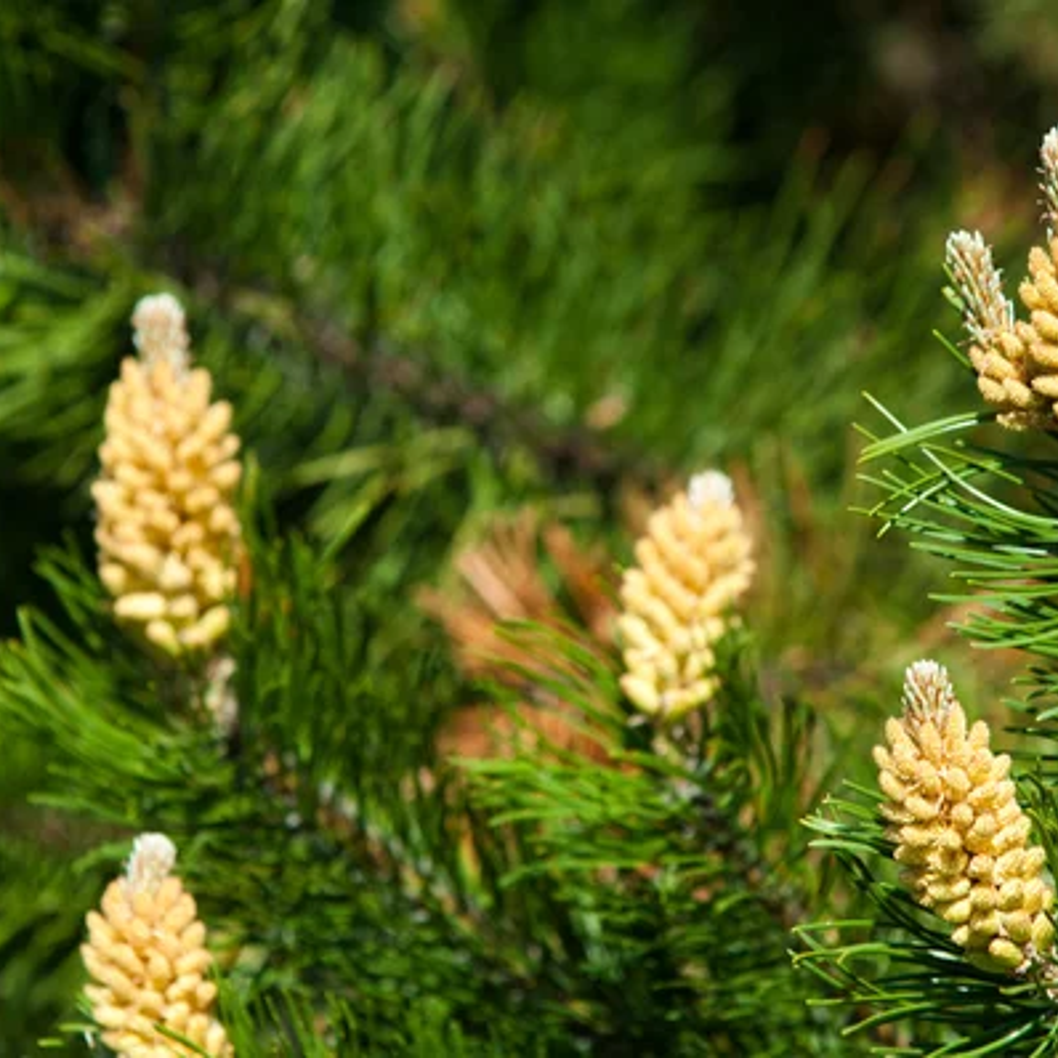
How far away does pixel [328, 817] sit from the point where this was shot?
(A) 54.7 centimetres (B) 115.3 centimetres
A
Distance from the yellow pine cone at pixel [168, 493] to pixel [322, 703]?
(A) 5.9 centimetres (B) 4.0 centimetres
A
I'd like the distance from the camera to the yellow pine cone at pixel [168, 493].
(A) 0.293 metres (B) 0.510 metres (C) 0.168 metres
B
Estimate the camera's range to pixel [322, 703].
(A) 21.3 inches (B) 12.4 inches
A
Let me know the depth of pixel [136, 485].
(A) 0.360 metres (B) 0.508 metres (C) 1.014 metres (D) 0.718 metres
B
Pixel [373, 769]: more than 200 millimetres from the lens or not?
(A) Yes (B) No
A
